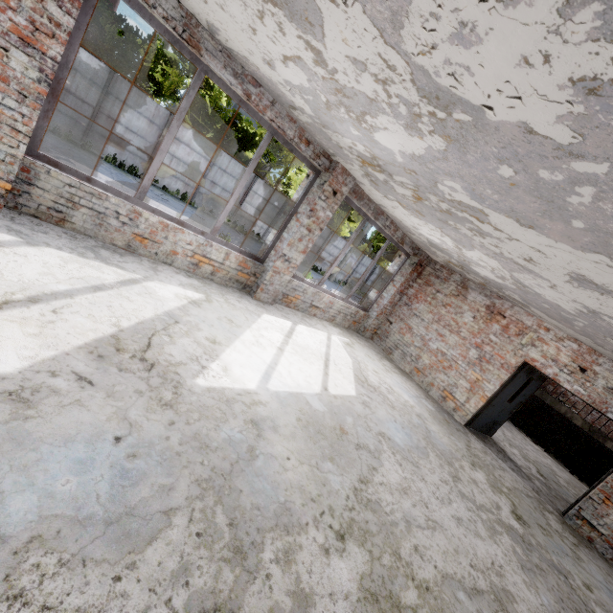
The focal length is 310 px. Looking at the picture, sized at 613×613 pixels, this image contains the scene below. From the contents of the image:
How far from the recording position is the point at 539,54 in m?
1.45

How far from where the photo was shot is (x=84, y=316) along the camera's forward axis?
300cm

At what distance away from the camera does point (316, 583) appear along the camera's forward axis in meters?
2.11

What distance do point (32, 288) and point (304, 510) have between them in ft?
10.5

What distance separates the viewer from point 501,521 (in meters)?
4.55

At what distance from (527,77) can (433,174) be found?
199 cm

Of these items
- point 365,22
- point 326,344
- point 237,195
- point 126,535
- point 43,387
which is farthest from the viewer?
point 326,344

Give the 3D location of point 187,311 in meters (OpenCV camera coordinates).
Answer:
(-1.68, 0.07, 4.32)

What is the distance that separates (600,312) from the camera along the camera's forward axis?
13.9ft

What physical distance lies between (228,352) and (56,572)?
8.79 ft

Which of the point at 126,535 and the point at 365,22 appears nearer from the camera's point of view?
the point at 126,535

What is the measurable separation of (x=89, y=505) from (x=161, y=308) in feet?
8.48

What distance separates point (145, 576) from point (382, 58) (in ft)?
11.6

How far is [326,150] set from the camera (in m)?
5.69

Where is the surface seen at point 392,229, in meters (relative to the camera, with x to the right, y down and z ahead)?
(2.24, -2.01, 8.01)

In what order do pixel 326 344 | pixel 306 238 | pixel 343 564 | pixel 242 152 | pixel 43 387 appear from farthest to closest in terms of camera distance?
pixel 242 152 → pixel 326 344 → pixel 306 238 → pixel 343 564 → pixel 43 387

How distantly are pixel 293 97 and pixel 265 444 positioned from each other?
4350 millimetres

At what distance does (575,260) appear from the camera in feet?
10.6

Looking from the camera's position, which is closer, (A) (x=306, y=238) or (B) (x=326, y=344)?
(A) (x=306, y=238)

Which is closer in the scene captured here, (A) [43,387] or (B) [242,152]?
(A) [43,387]

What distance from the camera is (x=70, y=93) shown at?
45.3 feet

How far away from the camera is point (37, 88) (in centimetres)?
328

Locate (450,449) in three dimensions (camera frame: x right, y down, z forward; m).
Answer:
(2.75, 2.73, 5.85)
